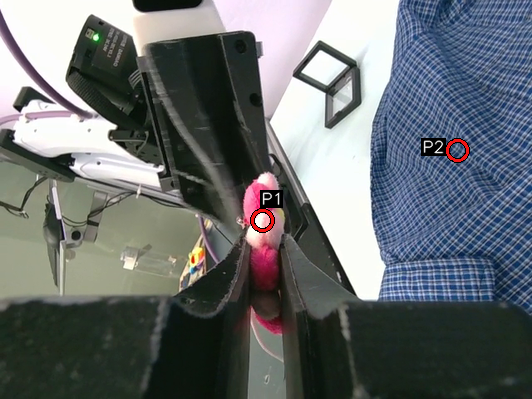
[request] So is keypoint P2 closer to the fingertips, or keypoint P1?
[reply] keypoint P1
